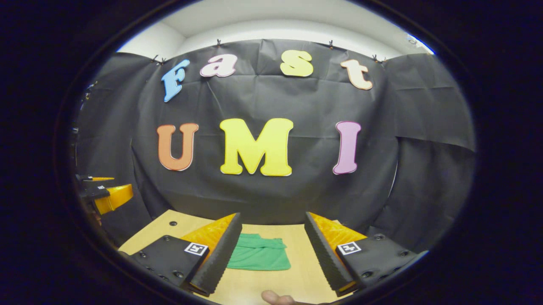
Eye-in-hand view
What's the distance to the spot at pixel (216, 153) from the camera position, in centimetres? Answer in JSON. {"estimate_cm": 63.3}
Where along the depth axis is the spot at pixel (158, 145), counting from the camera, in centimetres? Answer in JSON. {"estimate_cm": 59.7}
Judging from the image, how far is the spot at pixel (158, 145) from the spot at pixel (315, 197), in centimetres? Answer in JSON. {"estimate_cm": 97.9}
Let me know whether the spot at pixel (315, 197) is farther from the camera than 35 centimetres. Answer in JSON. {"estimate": true}
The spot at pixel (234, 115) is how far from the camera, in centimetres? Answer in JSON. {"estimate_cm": 61.2}
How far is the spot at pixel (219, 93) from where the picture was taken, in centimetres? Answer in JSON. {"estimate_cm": 59.1}
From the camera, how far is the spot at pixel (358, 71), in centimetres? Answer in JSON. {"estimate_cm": 54.8}
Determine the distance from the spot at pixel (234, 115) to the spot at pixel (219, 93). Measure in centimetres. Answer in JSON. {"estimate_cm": 17.2}
